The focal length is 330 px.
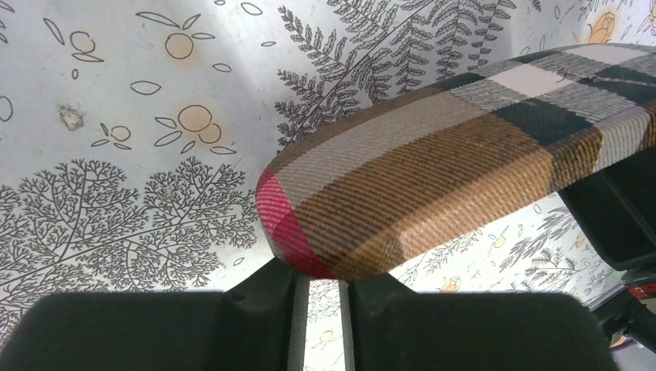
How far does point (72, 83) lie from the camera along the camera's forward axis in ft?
0.331

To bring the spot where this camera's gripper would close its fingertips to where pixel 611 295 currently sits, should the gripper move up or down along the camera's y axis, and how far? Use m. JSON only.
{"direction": "down", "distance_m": 0.095}

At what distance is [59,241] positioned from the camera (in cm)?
11.9

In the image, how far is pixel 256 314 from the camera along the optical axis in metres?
0.043

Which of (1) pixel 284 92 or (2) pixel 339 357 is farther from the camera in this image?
(2) pixel 339 357

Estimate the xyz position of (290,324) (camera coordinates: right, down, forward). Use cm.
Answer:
(-0.8, 2.7, 6.5)

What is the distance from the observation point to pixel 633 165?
0.406 ft

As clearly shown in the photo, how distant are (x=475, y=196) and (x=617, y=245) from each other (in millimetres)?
110

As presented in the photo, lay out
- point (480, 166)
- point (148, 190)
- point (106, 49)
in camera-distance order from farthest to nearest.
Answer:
point (148, 190) > point (106, 49) > point (480, 166)

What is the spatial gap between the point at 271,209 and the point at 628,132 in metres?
0.094

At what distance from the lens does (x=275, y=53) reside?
12.0cm

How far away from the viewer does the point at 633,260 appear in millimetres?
133

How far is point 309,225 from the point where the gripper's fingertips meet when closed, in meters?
0.070

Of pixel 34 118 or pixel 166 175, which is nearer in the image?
pixel 34 118

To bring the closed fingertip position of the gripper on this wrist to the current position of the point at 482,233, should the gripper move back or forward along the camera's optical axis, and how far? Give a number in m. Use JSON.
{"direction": "forward", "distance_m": 0.065}

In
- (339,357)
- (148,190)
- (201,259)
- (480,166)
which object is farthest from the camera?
(339,357)

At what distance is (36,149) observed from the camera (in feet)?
0.343

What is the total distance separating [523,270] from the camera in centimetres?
25.6

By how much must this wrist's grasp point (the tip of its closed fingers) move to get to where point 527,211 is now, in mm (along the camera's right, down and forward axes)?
(137, -4, 74)

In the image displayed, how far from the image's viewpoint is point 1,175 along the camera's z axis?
0.341 feet

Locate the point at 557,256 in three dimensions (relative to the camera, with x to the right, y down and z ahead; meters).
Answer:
(0.185, 0.055, 0.268)

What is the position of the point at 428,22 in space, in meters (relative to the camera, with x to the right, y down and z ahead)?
(0.041, -0.069, 0.138)

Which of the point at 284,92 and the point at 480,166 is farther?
the point at 284,92

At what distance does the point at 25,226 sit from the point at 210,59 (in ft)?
0.280

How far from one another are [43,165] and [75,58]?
0.037 m

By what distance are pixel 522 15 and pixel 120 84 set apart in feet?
0.563

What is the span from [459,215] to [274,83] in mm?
84
